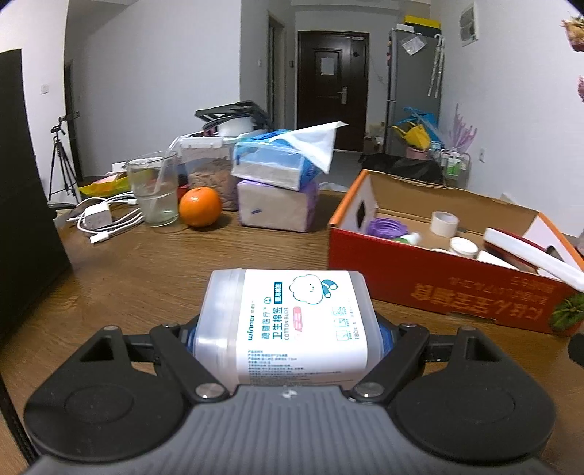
What's the range from the camera to the wooden table at 153,263?
Approximately 0.31 metres.

How far away from the viewer does point 69,301 sit?
Around 0.24 metres.

In this photo, does point 93,56 lie less than 0.9 metres from the point the shot was taken from? Return a boolean.
false

Distance from point 69,301 to the wooden table at 153,263?
Somewhere around 0.12 metres.

Is it point 310,59 or point 184,273 that's closer to the camera?
That's point 184,273.

Identify the one closer to the camera: point 329,57 or point 400,79.
That would be point 400,79.

How far back from the lens is point 313,397?
0.06 metres, roughly.

